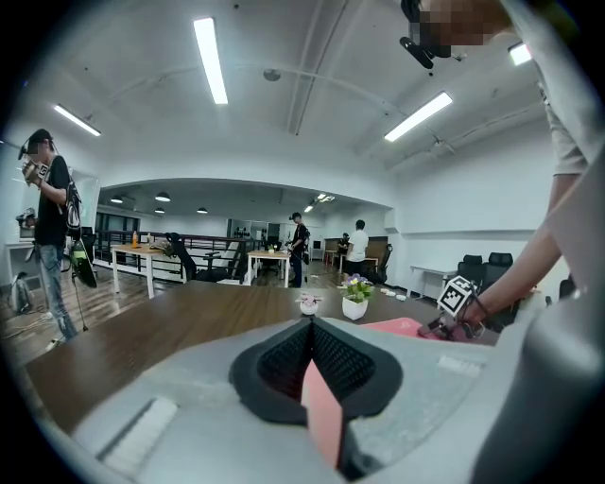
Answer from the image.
Query: need distance the point at (368, 180) to the point at (325, 270)
(in feet) Use a full sentence.
Result: From the point at (368, 180) to the point at (325, 270) it is 11.3 feet.
Query: Relative to the point at (397, 237), how far back does the point at (325, 270) sit? (in feet) Use a full sentence.
Result: From the camera, the point at (325, 270) is more distant than the point at (397, 237) by 6.5 feet.
Query: How far into the scene is the point at (274, 192), counting from the camera? (in feet) Use a full sentence.
Result: The point at (274, 192) appears at a camera distance of 15.5 feet.
Query: Give the range difference of the point at (368, 180) relative to the point at (187, 164). (in feet) Use a full sentence.
Result: Depth-wise, the point at (368, 180) exceeds the point at (187, 164) by 2.7 feet.
Query: How far away does the point at (375, 216) sit from the point where this was shot? (in feet) Use a full sentence.
Result: In this image, the depth of the point at (375, 216) is roughly 13.2 feet.
Query: Need depth of the point at (399, 319) from the camera. (in feet) Use a full sentence.
Result: The z-distance from the camera to the point at (399, 319) is 1.4 feet.
